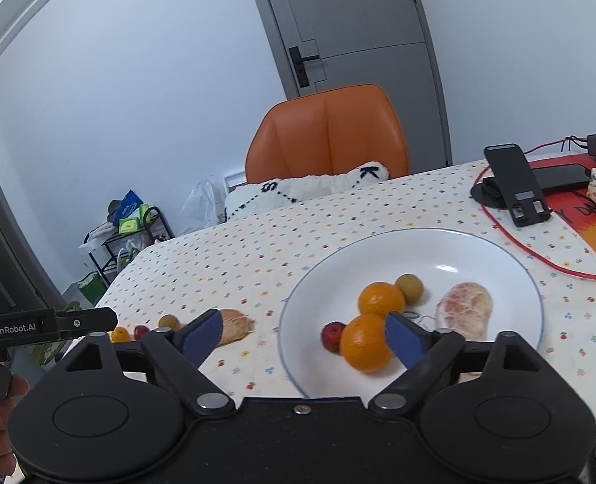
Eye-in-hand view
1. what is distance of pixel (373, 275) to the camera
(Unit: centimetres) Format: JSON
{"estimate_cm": 29}
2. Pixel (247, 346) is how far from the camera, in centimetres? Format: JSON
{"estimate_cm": 28}
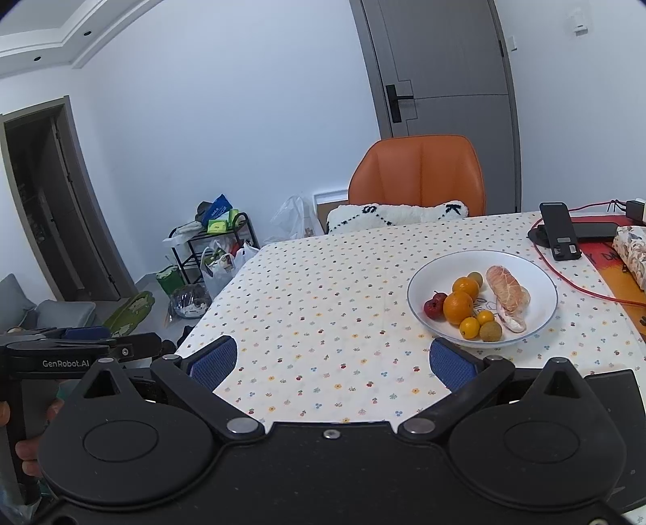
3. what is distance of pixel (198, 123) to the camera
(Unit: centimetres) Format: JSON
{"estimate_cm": 179}
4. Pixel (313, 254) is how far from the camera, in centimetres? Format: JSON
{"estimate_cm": 65}
